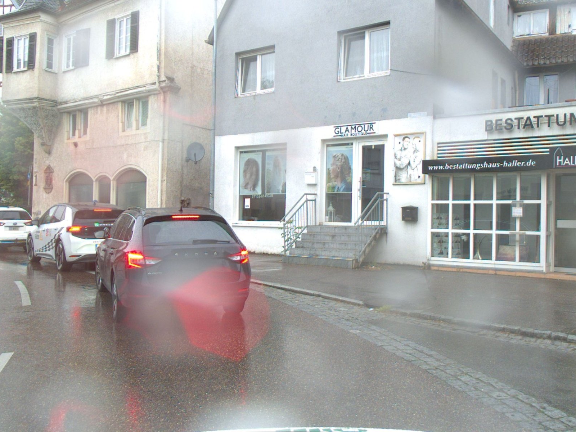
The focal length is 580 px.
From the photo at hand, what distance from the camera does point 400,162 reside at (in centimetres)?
1521

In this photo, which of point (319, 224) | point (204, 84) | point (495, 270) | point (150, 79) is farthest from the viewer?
point (204, 84)

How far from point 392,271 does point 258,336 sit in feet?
28.4

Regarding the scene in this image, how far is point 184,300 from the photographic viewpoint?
7123mm

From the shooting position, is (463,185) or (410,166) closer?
(410,166)

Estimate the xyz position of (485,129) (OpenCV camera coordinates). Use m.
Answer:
(4.76, -1.98, 13.95)

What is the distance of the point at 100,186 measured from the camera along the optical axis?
2394 cm

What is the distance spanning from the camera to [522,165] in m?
12.8

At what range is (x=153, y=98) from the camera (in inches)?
847

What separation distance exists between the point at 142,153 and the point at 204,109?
2.93 metres

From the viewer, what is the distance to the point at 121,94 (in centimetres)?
2239

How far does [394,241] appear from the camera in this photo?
15296mm

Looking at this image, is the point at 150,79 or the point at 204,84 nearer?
the point at 150,79

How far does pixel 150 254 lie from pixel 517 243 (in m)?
9.23

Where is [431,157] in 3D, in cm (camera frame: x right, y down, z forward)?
(363, -140, 1471)

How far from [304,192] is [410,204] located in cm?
337

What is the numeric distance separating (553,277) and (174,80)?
1431cm

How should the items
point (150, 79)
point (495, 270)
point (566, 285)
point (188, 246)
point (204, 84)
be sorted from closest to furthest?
point (188, 246) < point (566, 285) < point (495, 270) < point (150, 79) < point (204, 84)

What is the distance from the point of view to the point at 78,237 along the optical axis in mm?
13174

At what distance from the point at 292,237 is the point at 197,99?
7802 mm

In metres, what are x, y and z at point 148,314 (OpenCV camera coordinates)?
(-1.68, 1.12, 7.00)

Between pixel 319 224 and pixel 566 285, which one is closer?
pixel 566 285

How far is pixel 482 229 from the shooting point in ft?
44.7
